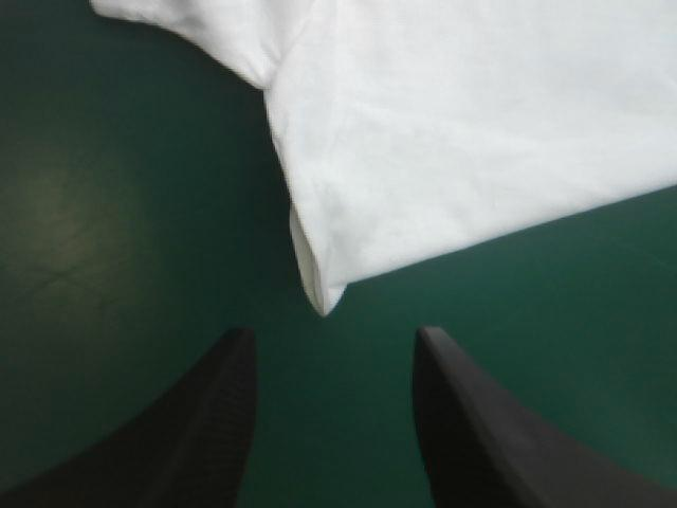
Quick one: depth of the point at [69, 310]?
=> 19.3 centimeters
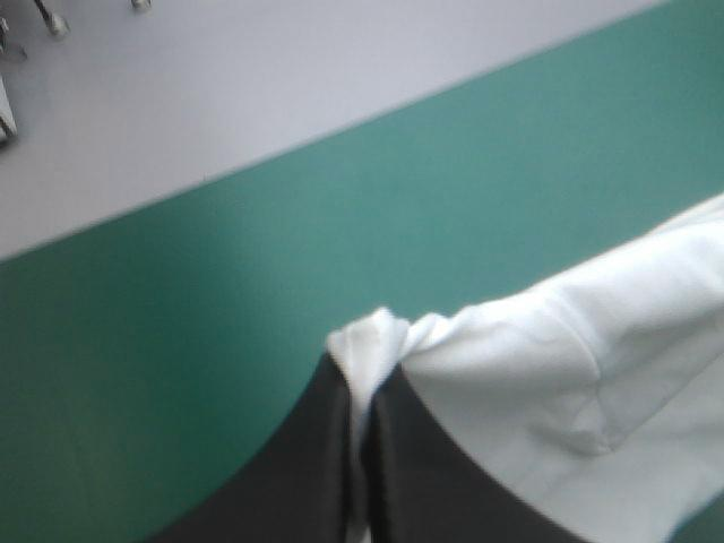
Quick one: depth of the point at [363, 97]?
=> 208.1 centimeters
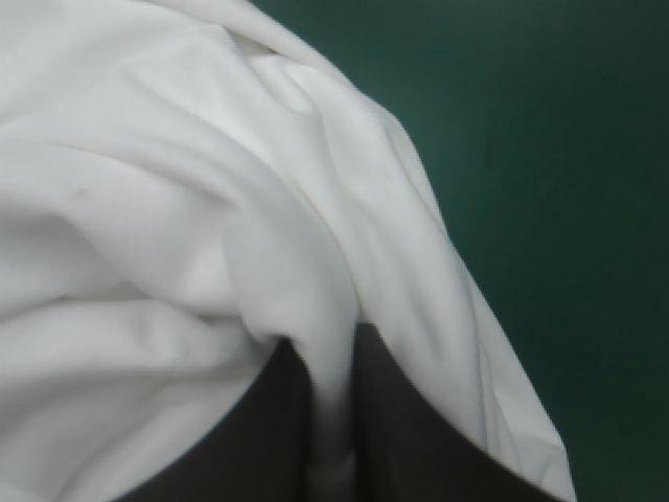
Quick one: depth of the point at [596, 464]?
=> 18.2 centimeters
